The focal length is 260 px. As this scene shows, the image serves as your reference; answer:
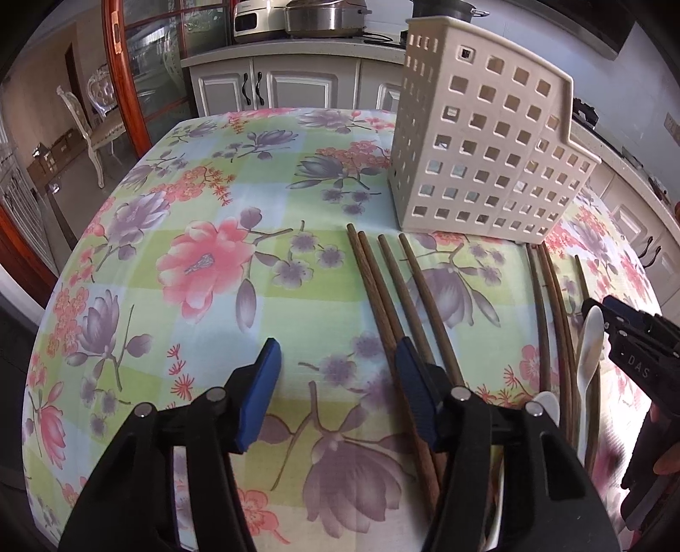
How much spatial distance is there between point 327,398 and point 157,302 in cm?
12.6

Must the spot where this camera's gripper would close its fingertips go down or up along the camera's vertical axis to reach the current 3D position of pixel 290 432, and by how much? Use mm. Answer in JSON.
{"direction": "down", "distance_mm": 40}

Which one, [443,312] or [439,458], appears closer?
[439,458]

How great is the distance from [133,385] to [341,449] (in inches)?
4.98

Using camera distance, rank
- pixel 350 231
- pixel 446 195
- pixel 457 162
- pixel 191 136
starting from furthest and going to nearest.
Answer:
pixel 191 136
pixel 350 231
pixel 446 195
pixel 457 162

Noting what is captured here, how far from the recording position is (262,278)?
0.525 feet

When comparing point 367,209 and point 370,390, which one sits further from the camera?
point 367,209

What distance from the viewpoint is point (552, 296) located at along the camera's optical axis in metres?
0.159

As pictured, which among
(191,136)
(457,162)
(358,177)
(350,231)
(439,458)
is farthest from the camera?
(191,136)

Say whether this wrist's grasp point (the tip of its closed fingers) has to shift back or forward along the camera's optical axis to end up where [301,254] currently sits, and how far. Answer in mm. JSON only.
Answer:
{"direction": "forward", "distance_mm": 42}

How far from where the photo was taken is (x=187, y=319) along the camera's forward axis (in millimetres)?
141

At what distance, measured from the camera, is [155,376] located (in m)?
0.118

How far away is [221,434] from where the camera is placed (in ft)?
0.206

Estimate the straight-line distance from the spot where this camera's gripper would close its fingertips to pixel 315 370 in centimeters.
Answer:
1.7

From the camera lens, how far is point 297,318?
0.146 metres

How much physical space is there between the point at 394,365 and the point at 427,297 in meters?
0.047

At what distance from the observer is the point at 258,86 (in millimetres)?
683

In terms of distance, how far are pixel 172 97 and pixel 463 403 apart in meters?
1.470

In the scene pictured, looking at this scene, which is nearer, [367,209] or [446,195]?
[446,195]

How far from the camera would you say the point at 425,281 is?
0.165 metres

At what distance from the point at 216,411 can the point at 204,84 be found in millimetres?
1178

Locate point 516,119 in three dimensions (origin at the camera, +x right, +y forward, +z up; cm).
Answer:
(9.9, 10.1, 9.0)

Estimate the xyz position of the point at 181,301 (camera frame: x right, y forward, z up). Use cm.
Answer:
(-10.2, 14.7, -1.4)

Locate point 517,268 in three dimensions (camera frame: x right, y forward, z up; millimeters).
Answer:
(144, 176, 9)

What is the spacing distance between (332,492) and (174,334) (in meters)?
0.124

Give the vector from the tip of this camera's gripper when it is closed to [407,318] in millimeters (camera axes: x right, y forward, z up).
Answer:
(40, 18, 12)

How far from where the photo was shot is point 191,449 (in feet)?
0.167
